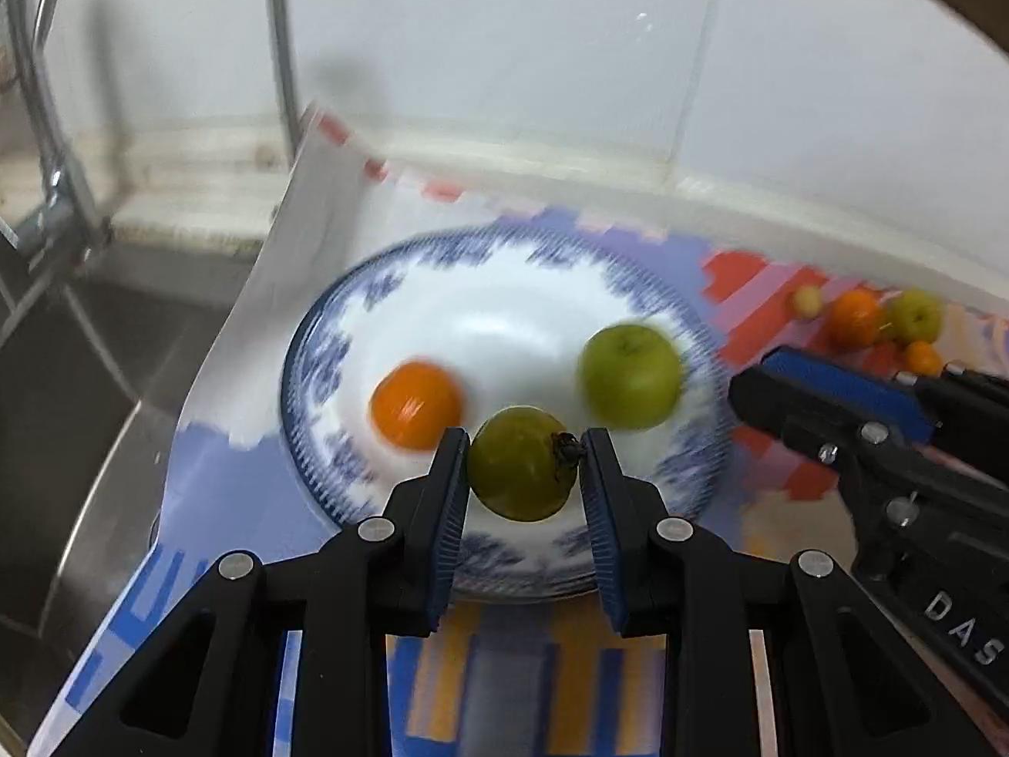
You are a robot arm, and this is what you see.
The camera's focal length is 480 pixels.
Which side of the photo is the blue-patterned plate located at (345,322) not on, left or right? right
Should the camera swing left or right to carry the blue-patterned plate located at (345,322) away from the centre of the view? right
